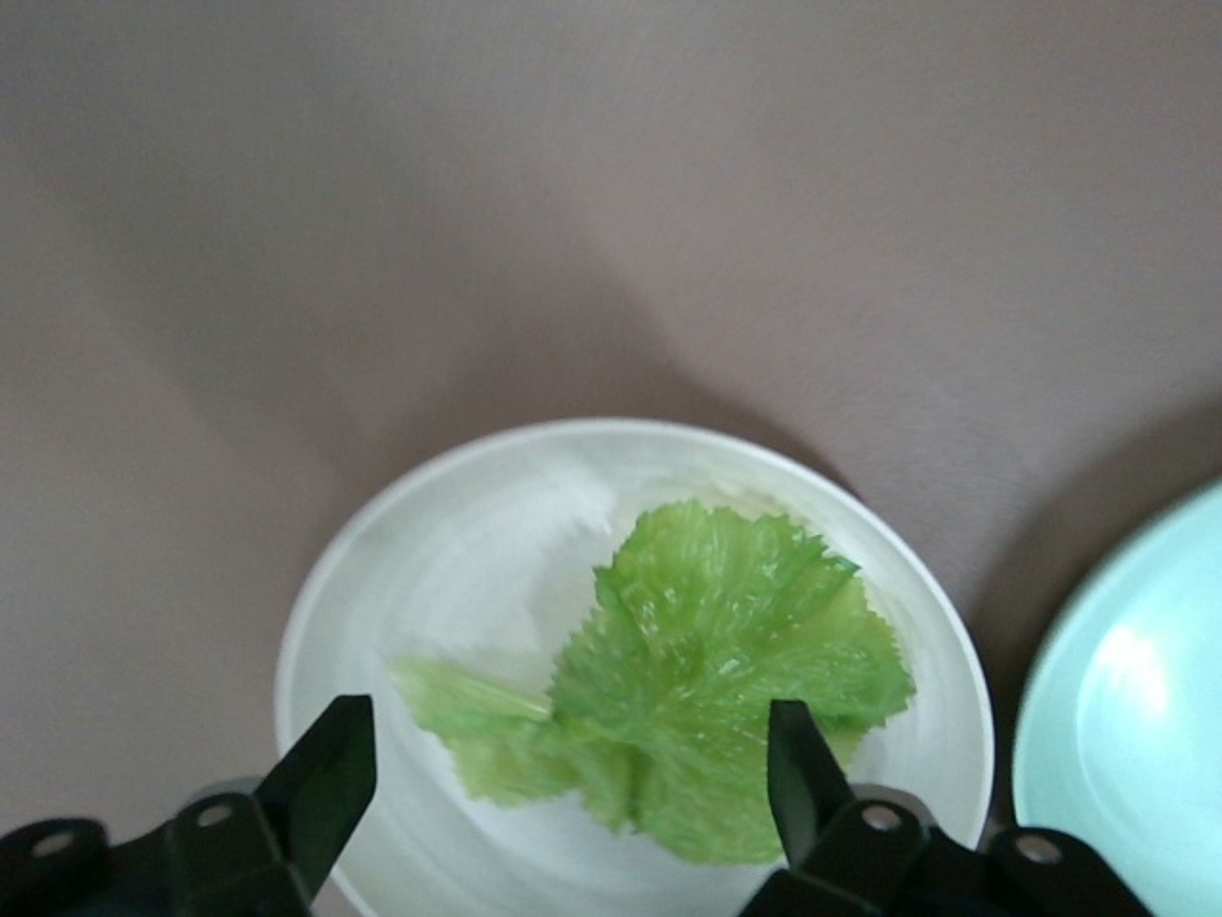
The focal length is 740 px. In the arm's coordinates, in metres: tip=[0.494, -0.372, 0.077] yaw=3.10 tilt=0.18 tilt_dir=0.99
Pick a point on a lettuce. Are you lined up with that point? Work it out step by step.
Lettuce: at (736, 648)
Where the gripper would land: (600, 627)
Offset right in the picture ~ 0.040 m
Offset up in the picture ~ -0.002 m
Picture right, in the arm's axes = (cos(yaw), sin(yaw)) = (cos(3.10), sin(3.10)) = (-0.999, 0.042)
Picture up, in the arm's axes = (-sin(yaw), cos(yaw)) = (-0.042, -0.999)
Move = offset right * picture right + offset up * picture up = 0.040 * (-0.999, 0.042) + (-0.002) * (-0.042, -0.999) = (-0.040, 0.004) m
Goal = tip + move = (0.494, -0.372) + (-0.040, 0.004) = (0.454, -0.368) m
Distance to move = sqrt((-0.040)**2 + 0.004**2) = 0.040 m
Lined up (within 0.02 m)? 0.040 >= 0.02, so no
